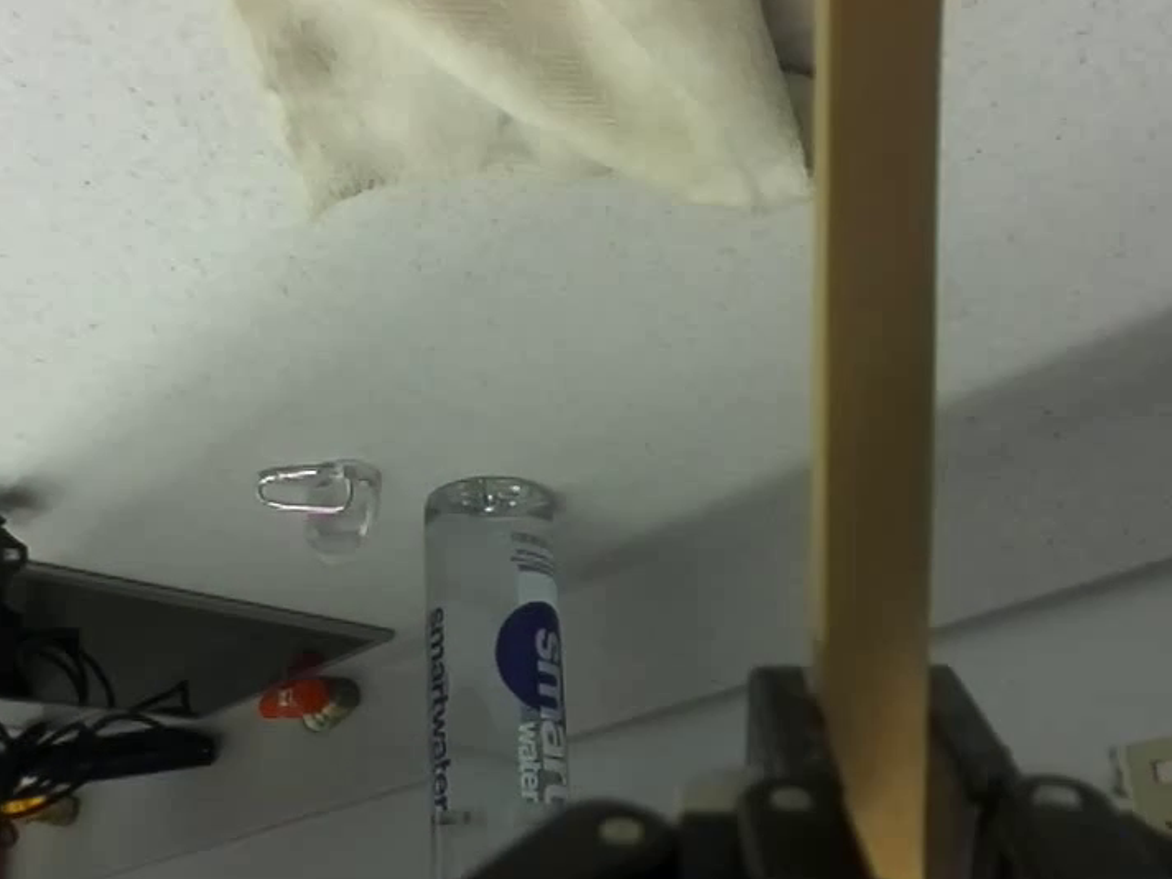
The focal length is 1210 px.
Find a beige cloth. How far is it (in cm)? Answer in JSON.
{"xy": [432, 88], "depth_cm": 38.9}
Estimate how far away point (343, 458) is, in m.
0.647
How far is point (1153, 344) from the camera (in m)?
0.571
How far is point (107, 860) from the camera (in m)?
1.344
